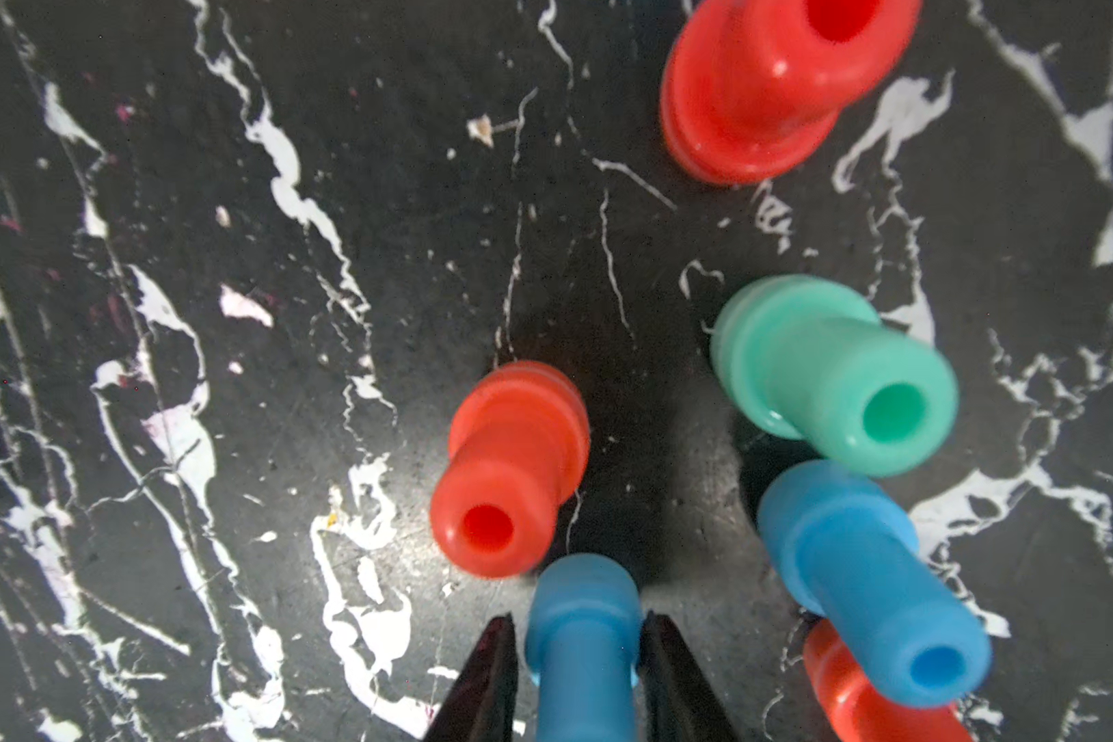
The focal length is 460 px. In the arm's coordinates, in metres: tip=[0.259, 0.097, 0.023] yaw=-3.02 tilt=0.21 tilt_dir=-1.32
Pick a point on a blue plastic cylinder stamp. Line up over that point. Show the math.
Blue plastic cylinder stamp: pixel (836, 531)
Going straight down, the gripper lands at: (585, 640)
Gap right in the picture ≈ 0.045 m
Gap up in the picture ≈ 0.028 m
Picture right, in the arm's axes = (cos(yaw), sin(yaw)) = (cos(-3.02), sin(-3.02)) = (-0.993, -0.121)
Picture up, in the arm's axes = (-sin(yaw), cos(yaw)) = (0.121, -0.993)
Move = gap right * picture right + gap up * picture up = 0.045 * (-0.993, -0.121) + 0.028 * (0.121, -0.993) = (-0.041, -0.033) m
Goal = tip + move = (0.259, 0.097) + (-0.041, -0.033) = (0.218, 0.064) m
Length of the move = sqrt((-0.041)^2 + (-0.033)^2) = 0.053 m
Lined up to begin with (within 0.02 m)? 0.053 >= 0.02, so no
